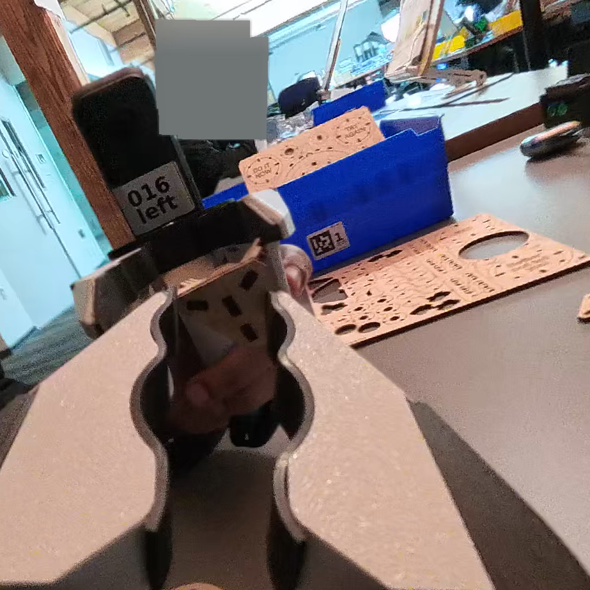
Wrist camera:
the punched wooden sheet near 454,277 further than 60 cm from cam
No.
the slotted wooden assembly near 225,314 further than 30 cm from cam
No.
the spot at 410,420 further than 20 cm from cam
No.
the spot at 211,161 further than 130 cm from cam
Yes.
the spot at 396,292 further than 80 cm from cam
No.
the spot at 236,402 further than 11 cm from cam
Yes.
